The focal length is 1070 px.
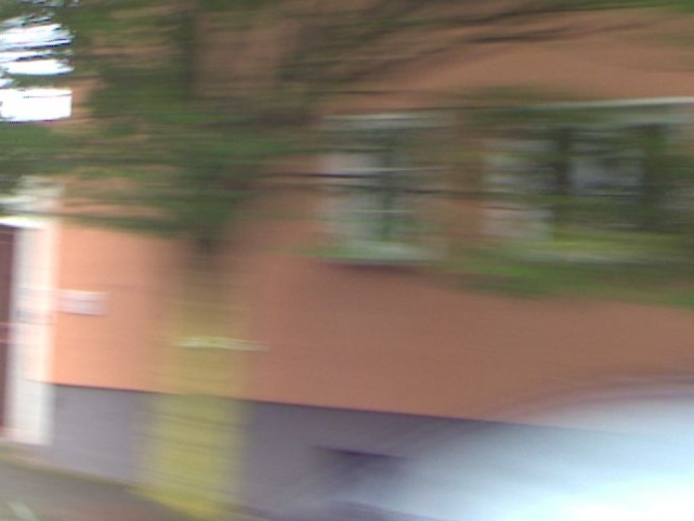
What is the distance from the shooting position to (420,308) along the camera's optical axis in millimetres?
8706

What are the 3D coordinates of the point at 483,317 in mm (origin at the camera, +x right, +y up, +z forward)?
(1003, -441, 8524)

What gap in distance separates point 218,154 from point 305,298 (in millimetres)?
3768

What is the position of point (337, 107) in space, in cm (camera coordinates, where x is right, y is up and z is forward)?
(-7, 73, 549)

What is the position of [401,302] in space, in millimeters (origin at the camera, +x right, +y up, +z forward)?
(395, -332, 8757)

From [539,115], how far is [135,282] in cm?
529

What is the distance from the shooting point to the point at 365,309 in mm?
8840

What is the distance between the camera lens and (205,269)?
17.7ft

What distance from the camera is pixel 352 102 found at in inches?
215

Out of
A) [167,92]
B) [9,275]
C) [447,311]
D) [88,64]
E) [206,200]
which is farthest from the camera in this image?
[9,275]

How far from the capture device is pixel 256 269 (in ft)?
30.2

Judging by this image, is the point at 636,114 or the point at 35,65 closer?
the point at 636,114

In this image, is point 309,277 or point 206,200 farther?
point 309,277

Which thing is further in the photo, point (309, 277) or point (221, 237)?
point (309, 277)

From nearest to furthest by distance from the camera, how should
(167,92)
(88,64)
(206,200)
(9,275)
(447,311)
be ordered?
1. (88,64)
2. (206,200)
3. (167,92)
4. (447,311)
5. (9,275)

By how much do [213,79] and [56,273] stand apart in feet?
16.8

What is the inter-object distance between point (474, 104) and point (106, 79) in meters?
1.71

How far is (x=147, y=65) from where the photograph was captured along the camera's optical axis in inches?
192

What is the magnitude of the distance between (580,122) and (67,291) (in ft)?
20.0

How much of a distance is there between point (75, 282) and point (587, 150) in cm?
558

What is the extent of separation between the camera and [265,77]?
15.4ft

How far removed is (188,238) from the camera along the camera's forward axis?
5052mm

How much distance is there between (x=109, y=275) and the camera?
9722mm
